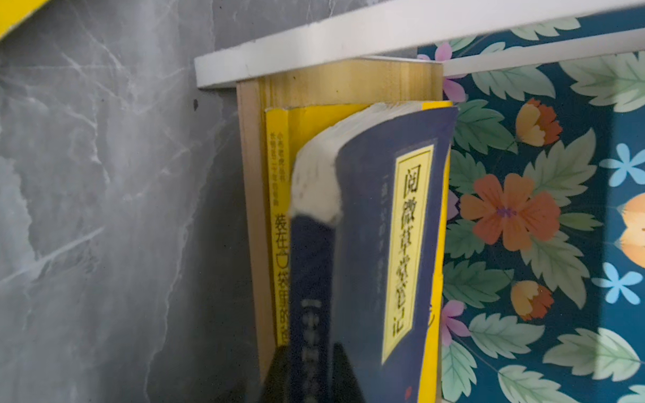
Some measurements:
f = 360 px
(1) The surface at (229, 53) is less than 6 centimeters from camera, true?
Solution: No
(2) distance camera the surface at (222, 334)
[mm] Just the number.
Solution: 182
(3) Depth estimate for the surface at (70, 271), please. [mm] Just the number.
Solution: 124
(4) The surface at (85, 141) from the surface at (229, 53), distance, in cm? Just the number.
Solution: 5.8
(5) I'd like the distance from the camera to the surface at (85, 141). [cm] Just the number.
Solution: 12.0
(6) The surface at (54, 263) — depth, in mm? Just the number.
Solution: 119
